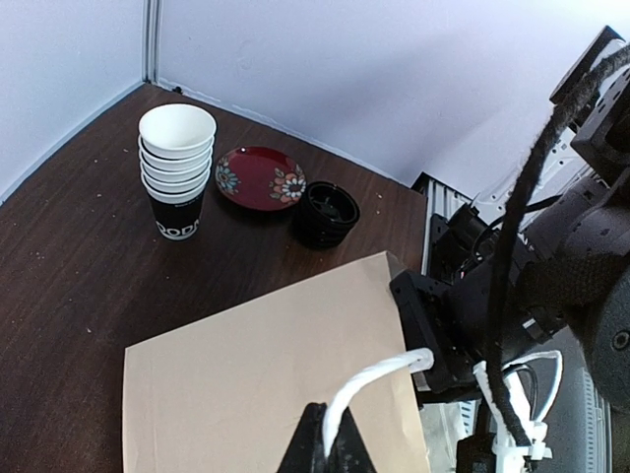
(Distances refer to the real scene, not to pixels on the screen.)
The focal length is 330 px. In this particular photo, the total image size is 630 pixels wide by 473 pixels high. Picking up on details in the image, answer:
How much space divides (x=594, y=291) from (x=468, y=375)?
84 mm

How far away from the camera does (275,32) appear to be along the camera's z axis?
561 millimetres

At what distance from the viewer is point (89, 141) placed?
495 millimetres

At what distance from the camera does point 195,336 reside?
24.0cm

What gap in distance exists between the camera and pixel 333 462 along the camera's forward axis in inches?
2.57

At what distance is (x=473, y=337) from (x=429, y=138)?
597mm

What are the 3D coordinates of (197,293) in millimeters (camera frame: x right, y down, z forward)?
(-167, 61, 414)

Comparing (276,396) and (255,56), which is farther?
(255,56)

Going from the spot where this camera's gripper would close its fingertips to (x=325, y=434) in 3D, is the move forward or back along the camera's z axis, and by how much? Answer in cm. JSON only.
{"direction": "back", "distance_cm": 1.8}

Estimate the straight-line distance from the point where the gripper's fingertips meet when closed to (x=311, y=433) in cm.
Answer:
2.0

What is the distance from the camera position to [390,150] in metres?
0.70

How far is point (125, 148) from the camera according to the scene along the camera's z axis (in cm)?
51.3

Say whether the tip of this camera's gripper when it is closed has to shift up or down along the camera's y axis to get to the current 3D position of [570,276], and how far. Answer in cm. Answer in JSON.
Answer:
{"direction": "up", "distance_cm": 4.3}

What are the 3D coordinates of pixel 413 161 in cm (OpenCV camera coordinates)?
(20.3, -19.2, 71.1)

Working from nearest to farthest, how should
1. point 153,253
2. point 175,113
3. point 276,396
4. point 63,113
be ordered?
point 276,396
point 175,113
point 153,253
point 63,113

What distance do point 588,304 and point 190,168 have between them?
36.4cm

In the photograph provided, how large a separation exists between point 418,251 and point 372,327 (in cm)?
44.4

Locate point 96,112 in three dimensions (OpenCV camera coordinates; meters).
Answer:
(-0.474, -0.280, 0.543)

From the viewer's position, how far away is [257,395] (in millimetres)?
181

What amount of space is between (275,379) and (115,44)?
28.34 inches

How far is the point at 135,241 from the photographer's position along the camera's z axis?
0.42 metres

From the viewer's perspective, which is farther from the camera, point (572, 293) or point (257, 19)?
point (257, 19)

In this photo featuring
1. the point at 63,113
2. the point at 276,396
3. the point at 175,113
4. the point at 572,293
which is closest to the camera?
the point at 572,293

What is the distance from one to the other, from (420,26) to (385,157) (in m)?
0.30

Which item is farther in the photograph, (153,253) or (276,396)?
(153,253)

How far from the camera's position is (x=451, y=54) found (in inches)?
20.22

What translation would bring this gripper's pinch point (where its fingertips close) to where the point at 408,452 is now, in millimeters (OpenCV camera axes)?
(35, 36, 29)
